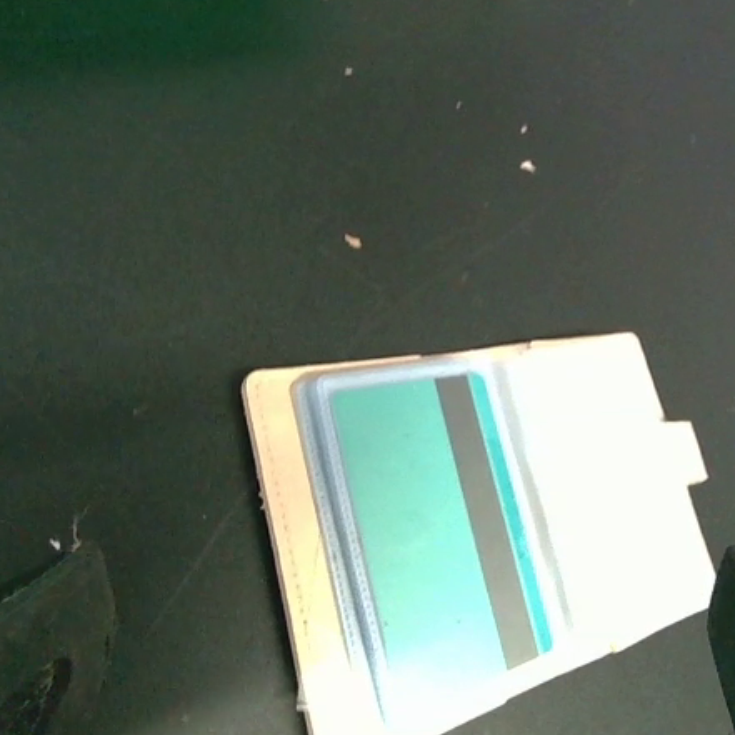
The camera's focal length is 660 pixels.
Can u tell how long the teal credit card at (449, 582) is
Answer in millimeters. 87
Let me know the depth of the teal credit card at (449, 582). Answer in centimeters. 18.2
